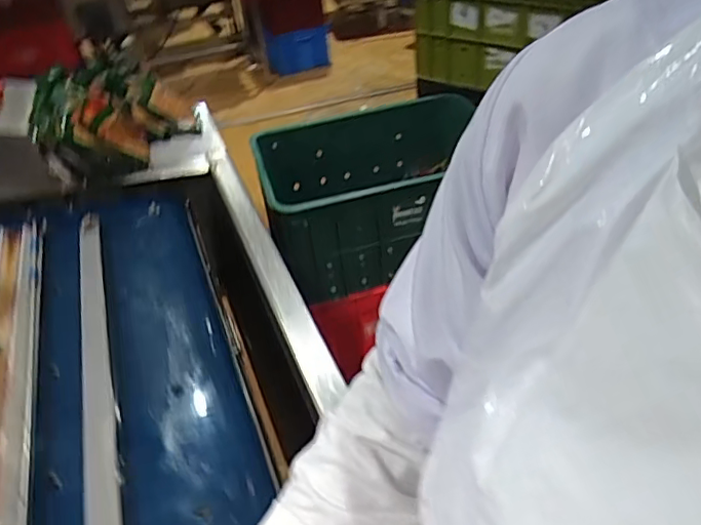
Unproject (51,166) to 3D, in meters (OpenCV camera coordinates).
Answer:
(-0.493, -0.158, 0.968)

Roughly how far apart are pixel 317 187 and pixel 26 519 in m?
1.042

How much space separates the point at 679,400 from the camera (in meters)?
0.155

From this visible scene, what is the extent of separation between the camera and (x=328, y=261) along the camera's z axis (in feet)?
3.825

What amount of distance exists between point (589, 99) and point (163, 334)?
2.152ft

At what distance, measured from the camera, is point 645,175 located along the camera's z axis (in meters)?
0.178

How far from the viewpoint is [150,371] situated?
68.6 centimetres

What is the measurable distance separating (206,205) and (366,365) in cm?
74.2

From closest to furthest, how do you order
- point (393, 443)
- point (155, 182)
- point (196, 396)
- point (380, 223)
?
point (393, 443) → point (196, 396) → point (155, 182) → point (380, 223)

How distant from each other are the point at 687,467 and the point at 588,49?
141mm

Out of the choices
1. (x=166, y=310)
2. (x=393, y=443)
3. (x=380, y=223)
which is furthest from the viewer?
(x=380, y=223)

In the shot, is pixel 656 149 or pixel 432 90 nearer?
pixel 656 149

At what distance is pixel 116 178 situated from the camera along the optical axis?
1015 mm

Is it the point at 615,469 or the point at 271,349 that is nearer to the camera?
the point at 615,469

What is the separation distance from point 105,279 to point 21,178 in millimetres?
304

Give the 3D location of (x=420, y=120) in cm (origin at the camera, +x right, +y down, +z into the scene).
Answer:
(17.5, -35.7, 147.3)

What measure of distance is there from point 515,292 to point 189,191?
92.7cm

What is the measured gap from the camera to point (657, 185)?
6.67 inches

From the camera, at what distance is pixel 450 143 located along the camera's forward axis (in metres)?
1.508

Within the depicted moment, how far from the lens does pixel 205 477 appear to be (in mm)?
586

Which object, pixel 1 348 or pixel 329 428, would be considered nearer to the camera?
pixel 329 428

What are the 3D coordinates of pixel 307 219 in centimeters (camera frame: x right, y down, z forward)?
(-7.9, -7.8, 107.2)

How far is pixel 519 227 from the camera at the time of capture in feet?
0.695
